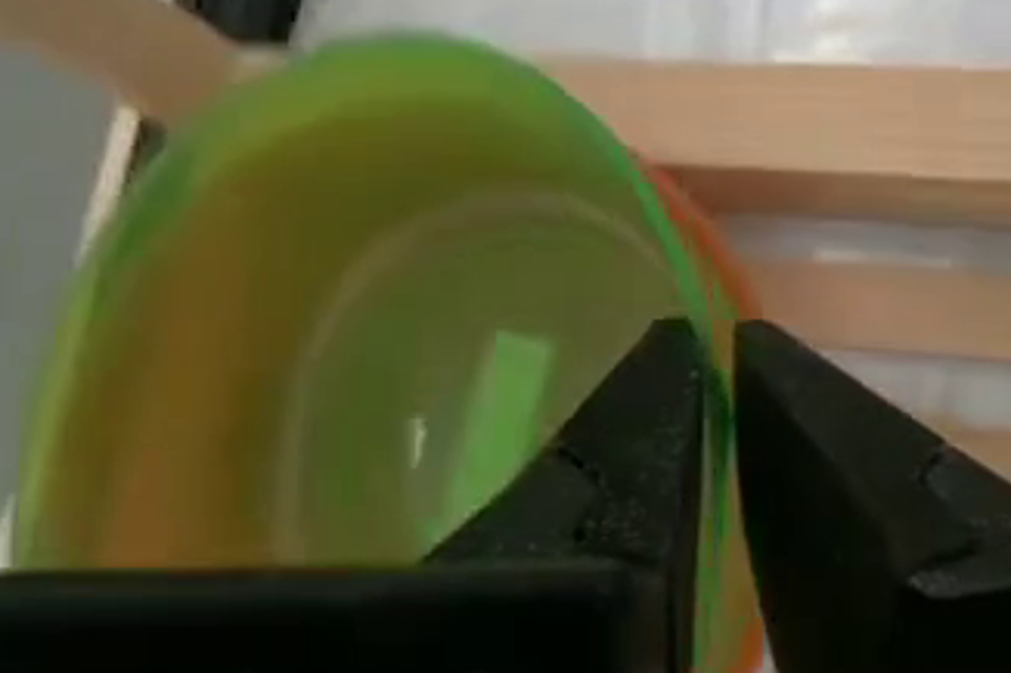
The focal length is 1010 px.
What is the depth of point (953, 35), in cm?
18.9
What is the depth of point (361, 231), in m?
0.148
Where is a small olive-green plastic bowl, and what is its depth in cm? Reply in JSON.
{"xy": [389, 258], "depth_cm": 14.9}
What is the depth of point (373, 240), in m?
0.149
